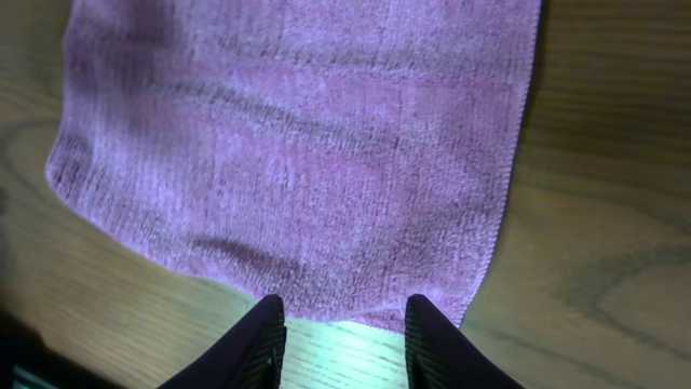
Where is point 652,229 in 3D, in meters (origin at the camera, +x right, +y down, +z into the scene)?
(0.138, 0.016, 0.154)

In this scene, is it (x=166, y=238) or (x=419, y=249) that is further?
(x=166, y=238)

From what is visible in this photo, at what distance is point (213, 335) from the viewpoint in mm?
240

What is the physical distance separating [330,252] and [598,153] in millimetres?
142

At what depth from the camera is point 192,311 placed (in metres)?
0.24

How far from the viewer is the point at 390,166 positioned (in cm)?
18.9

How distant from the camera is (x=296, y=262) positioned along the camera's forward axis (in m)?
0.21

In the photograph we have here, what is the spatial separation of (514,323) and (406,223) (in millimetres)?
74

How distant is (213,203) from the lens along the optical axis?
0.23 metres

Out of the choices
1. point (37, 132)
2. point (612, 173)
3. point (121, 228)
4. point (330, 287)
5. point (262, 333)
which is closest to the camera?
point (262, 333)

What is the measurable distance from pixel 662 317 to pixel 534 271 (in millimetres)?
54

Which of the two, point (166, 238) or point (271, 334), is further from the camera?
point (166, 238)

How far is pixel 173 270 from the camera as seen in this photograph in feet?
0.81

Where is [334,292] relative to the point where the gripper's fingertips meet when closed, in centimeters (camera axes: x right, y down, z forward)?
(-0.5, 2.4, 11.2)

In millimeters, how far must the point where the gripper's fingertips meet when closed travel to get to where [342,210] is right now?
109

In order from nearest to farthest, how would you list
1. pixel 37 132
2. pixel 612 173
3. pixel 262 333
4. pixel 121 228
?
pixel 262 333
pixel 612 173
pixel 121 228
pixel 37 132

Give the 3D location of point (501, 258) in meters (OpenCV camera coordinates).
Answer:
(0.080, 0.033, 0.176)

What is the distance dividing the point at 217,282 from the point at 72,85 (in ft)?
0.62

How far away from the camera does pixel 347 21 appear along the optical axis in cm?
19.2

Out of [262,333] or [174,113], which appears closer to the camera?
[262,333]

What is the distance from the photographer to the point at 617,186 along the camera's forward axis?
6.20 inches

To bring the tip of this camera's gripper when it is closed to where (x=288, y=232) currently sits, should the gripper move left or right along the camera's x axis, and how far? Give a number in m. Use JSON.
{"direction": "left", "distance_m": 0.032}

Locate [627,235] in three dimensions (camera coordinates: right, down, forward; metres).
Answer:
(0.130, 0.019, 0.158)

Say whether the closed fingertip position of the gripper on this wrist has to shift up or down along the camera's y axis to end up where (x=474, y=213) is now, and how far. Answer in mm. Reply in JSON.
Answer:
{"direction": "up", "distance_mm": 24}

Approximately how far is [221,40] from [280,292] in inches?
6.32

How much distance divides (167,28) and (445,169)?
20.0cm

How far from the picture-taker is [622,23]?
152 mm
